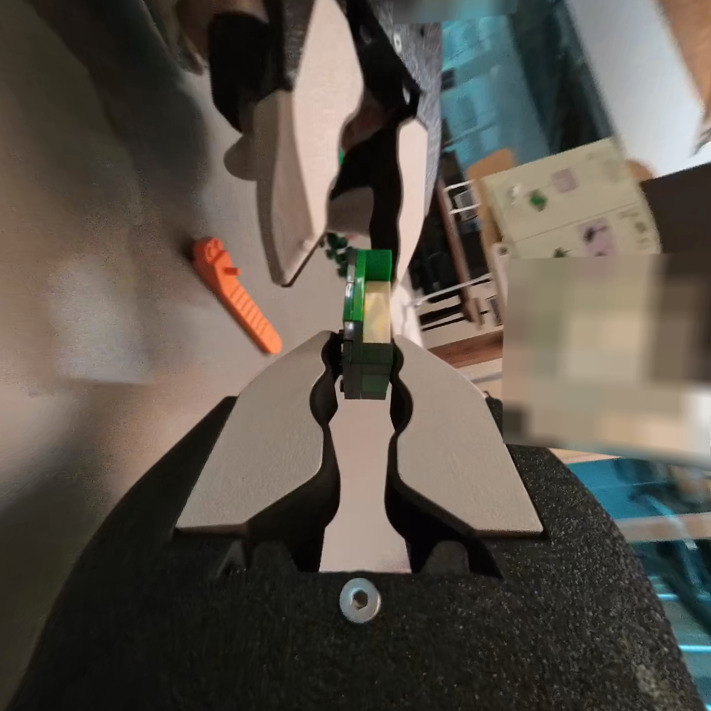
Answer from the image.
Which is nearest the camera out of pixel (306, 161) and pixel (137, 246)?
Pixel (306, 161) is nearer.
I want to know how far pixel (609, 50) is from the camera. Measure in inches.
Somewhere near 138.3 inches.
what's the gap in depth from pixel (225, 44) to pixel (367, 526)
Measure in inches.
by 5.7 inches
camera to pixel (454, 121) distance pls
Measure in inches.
Its depth is about 176.2 inches.
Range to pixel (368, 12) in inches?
Somewhere near 4.8 inches.
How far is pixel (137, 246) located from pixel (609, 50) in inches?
About 207.9 inches.
